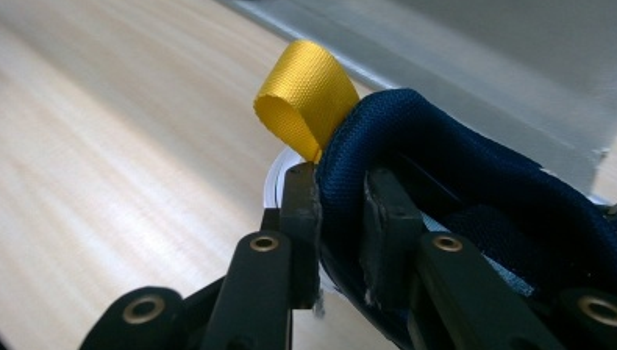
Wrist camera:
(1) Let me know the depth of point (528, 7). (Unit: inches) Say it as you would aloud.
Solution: Nine inches.
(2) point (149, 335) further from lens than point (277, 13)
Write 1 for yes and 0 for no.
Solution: 0
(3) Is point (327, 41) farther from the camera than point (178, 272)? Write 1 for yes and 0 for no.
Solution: 1
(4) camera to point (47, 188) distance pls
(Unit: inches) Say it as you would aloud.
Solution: Eight inches.
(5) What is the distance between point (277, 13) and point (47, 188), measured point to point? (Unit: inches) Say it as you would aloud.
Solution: Seven inches.
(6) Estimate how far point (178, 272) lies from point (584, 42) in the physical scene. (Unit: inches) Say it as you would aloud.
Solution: Eleven inches.
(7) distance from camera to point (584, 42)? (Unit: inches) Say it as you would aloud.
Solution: Eight inches.
